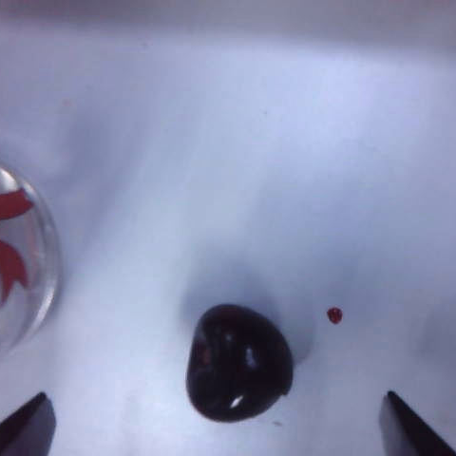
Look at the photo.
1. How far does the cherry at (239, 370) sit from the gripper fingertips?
0.016 m
